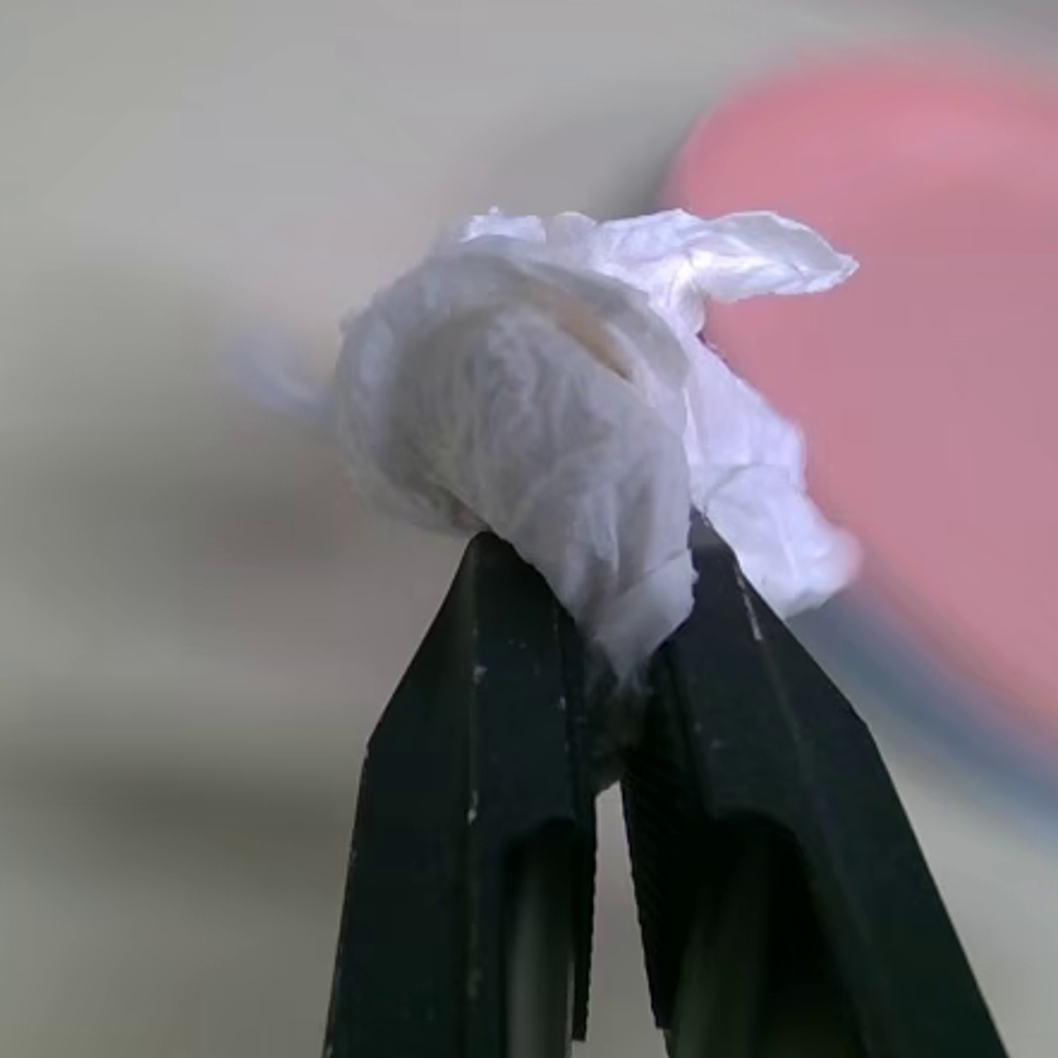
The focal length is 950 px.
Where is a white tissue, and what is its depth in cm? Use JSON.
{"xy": [532, 393], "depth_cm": 7.7}
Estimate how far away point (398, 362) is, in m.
0.09
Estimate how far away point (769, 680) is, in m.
0.07
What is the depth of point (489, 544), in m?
0.08
